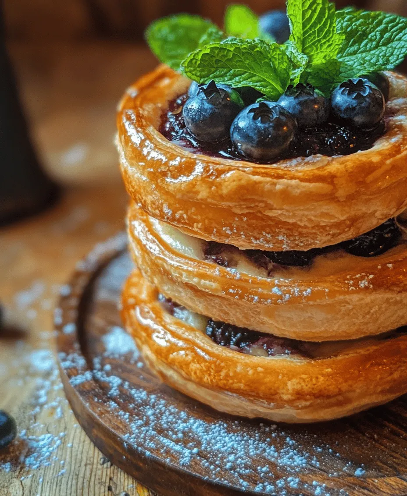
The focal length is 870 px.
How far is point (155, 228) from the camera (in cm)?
24.6
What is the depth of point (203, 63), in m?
0.225
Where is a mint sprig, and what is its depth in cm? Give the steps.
Position in the image: (241, 65)
Edges: (185, 60), (289, 70)
Size in the image = √((289 - 185)² + (70 - 60)²) = 104 px
True size ≈ 2.7 cm
Distance from the camera = focal length · true size / size in the image = 870 · 2.7 / 104 = 22.6 cm
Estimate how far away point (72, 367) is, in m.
0.261
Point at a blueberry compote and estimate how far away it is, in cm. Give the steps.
Position in the image: (300, 145)
Edges: (161, 132), (373, 143)
Size in the image = √((373 - 161)² + (143 - 132)²) = 212 px
True size ≈ 5.4 cm
Distance from the camera = focal length · true size / size in the image = 870 · 5.4 / 212 = 22.2 cm
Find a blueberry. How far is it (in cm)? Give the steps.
Position in the image: (263, 131)
Edges: (232, 142), (294, 119)
Size in the image = √((294 - 232)² + (142 - 119)²) = 66 px
True size ≈ 1.6 cm
Distance from the camera = focal length · true size / size in the image = 870 · 1.6 / 66 = 21.1 cm
